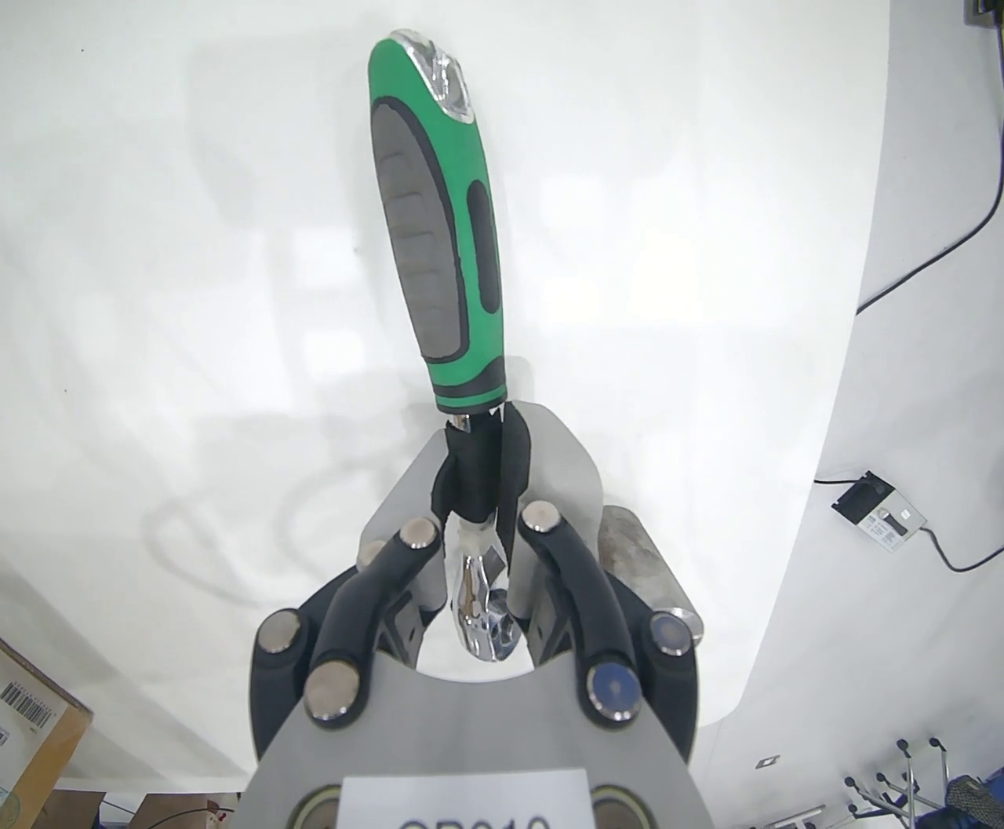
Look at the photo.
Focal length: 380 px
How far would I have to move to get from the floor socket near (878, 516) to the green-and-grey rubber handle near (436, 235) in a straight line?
52.6 inches

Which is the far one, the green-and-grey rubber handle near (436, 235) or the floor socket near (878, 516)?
the floor socket

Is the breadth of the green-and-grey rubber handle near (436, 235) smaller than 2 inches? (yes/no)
yes

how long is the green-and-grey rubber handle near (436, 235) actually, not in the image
3.4 inches

